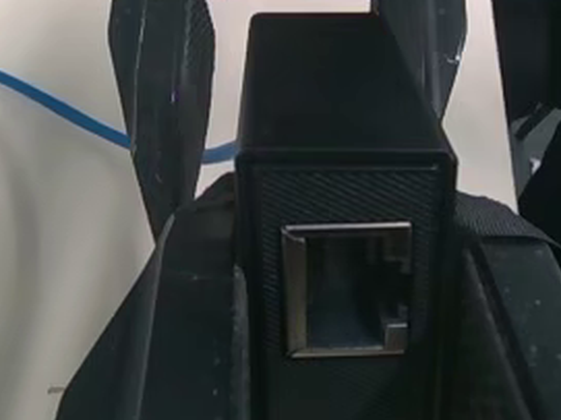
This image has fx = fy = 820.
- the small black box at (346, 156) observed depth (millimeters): 74
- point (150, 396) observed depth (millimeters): 62
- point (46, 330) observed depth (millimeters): 250
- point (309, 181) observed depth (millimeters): 74
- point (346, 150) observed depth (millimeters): 74
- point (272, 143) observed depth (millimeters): 75
